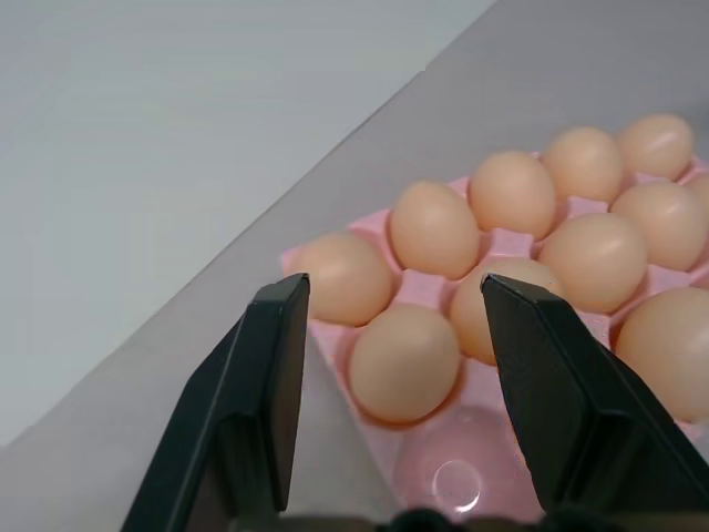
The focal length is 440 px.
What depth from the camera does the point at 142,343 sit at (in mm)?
195

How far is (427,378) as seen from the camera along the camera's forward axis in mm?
144

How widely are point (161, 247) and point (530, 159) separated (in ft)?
0.620

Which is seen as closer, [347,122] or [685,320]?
[685,320]

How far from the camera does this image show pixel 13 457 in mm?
166

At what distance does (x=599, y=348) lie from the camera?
0.232 feet

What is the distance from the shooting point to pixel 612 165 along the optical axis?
0.205 meters

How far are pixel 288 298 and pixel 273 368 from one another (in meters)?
0.018

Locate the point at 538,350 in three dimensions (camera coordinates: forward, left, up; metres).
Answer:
(0.076, -0.033, -0.015)

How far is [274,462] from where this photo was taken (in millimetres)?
66

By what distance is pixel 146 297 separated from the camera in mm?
209

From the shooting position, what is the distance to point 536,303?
3.17 inches

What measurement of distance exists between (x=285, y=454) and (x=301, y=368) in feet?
0.072

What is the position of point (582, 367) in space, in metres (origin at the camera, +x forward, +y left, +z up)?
(0.067, -0.036, -0.015)

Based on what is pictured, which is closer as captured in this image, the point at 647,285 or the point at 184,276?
the point at 647,285

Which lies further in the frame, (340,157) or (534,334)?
(340,157)

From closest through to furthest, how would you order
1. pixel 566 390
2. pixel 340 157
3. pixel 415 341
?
pixel 566 390 < pixel 415 341 < pixel 340 157

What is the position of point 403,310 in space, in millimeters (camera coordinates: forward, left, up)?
(155, -18, -15)

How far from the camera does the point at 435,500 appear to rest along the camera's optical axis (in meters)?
0.143

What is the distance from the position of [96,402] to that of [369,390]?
0.117m

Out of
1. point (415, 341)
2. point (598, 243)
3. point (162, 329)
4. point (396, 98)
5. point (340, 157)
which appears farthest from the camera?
point (396, 98)

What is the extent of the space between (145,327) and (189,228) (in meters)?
0.061

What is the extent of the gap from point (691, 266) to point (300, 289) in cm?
18.1
